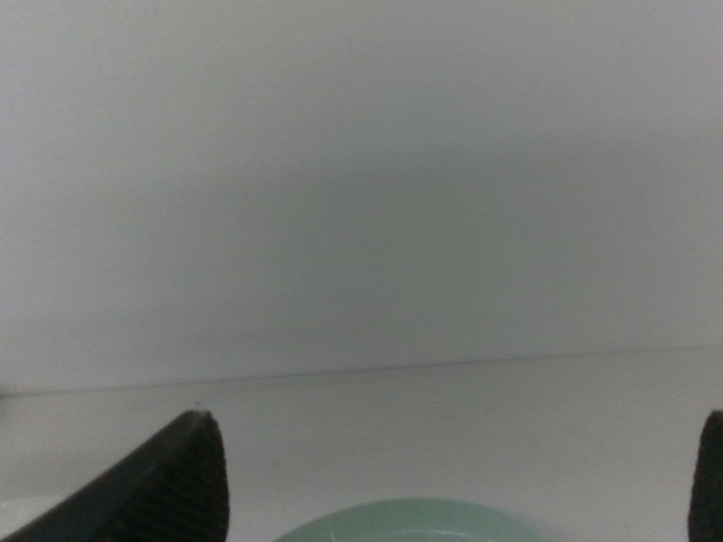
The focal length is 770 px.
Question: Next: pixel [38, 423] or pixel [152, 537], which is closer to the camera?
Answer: Pixel [152, 537]

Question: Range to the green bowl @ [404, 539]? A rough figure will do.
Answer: 0.44 metres

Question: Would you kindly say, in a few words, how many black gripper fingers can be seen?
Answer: Two gripper fingers.

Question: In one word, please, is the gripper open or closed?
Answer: Open

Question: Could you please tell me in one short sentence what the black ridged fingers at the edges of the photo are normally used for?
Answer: They are normally used for gripping and holding objects.

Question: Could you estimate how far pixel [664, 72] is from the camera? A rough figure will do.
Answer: 0.56 metres

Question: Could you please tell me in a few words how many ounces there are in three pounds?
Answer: 48 ounces.

